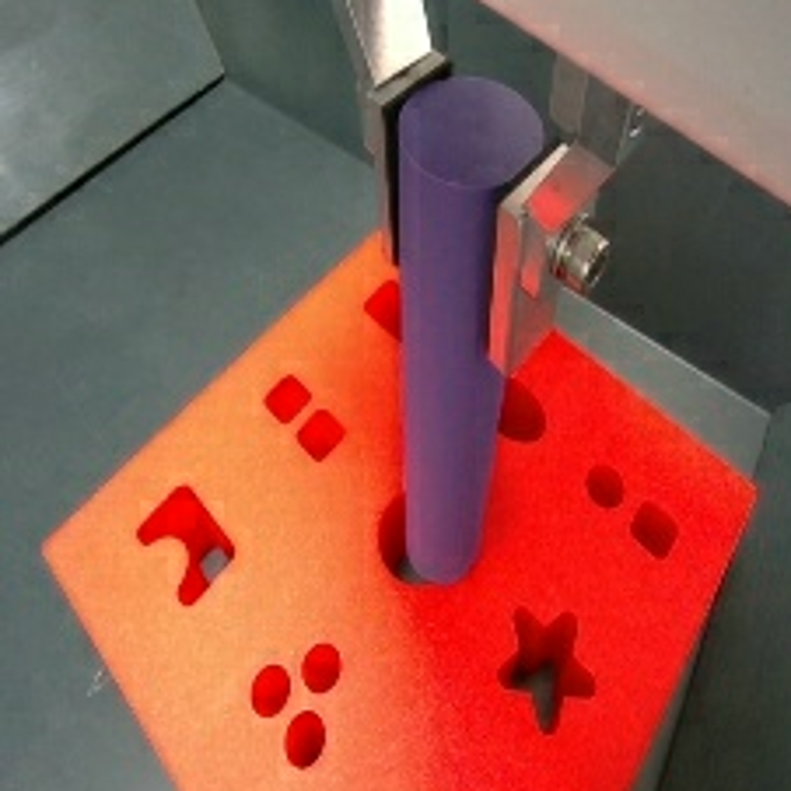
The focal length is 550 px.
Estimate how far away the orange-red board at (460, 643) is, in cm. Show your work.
True size ≈ 23.1 cm
Opposite edges: (175, 420), (632, 778)
Size in pixels = √((632 − 175)² + (778 − 420)²) = 581 px
Distance = focal length × true size / size in pixels = 550 × 23.1 / 581 = 21.9 cm
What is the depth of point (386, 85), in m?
0.132
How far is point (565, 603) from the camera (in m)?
0.227
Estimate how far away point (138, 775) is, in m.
0.239
